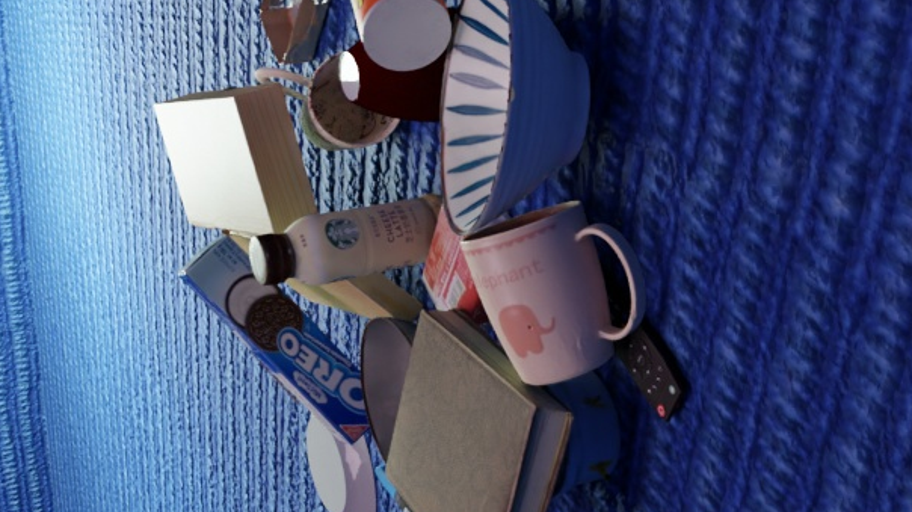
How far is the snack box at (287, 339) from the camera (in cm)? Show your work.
Edges: (200, 252), (369, 427)
Real span across the view ≈ 22.7 cm
Span in pixels = sqrt((369 - 200)^2 + (427 - 252)^2) = 243 px
Focal length ≈ 1390 px
Distance = focal length * real span / span in pixels = 1390 * 22.7 / 243 = 129.8 cm
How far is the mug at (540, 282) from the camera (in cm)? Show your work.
Edges: (531, 211), (589, 373)
Real span across the view ≈ 11.0 cm
Span in pixels = sqrt((589 - 531)^2 + (373 - 211)^2) = 172 px
Distance = focal length * real span / span in pixels = 1390 * 11.0 / 172 = 88.9 cm
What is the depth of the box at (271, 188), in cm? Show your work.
Edges: (154, 105), (416, 315)
Real span across the view ≈ 30.6 cm
Span in pixels = sqrt((416 - 154)^2 + (315 - 105)^2) = 336 px
Distance = focal length * real span / span in pixels = 1390 * 30.6 / 336 = 126.6 cm
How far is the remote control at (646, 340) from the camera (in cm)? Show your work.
Edges: (602, 261), (686, 398)
Real span across the view ≈ 10.5 cm
Span in pixels = sqrt((686 - 602)^2 + (398 - 261)^2) = 161 px
Distance = focal length * real span / span in pixels = 1390 * 10.5 / 161 = 90.7 cm
